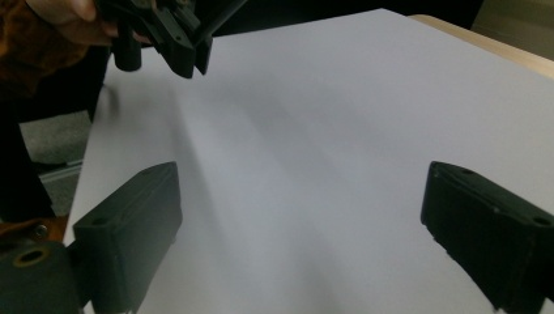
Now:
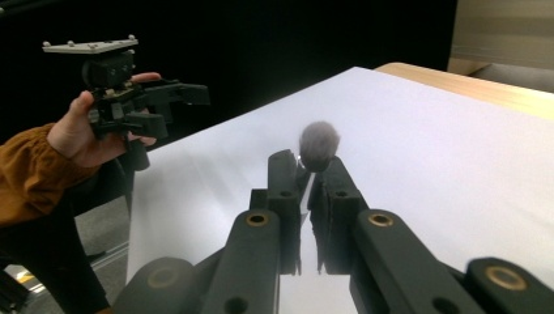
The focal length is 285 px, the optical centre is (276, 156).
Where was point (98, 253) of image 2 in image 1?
[58, 163]
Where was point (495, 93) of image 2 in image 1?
[536, 67]
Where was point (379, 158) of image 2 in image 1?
[401, 108]
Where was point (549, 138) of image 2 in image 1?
out of view
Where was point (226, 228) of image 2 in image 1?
[209, 151]
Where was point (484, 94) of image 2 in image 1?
[522, 66]
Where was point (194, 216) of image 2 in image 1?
[170, 132]
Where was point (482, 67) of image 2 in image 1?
hidden
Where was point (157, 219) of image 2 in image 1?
[125, 127]
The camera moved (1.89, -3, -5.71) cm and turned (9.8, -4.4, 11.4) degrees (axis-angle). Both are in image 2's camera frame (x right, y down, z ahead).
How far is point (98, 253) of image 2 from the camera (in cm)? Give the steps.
In image 1: (58, 163)
Lens distortion: small
Without the rotation = (58, 163) rotated by (-9.8, 4.4, -11.4) degrees = (95, 251)
Parallax in x = 95 - 98 = -3 px, too small to triangulate
Depth ≈ 136.8 cm
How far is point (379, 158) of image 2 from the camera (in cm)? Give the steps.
In image 1: (401, 108)
Lens distortion: small
Without the rotation = (401, 108) rotated by (-9.8, 4.4, -11.4) degrees = (417, 130)
Parallax in x = 417 - 379 = 38 px
Pixels from centre = 417 - 276 = 141 px
Depth = (focal length * move right - pixels from centre * move ahead) / parallax = (285 * 1.89 - 141 * (-5.71)) / 38 = (538.65 - (-805.11)) / 38 = 1343.76 / 38 = 35.4 cm
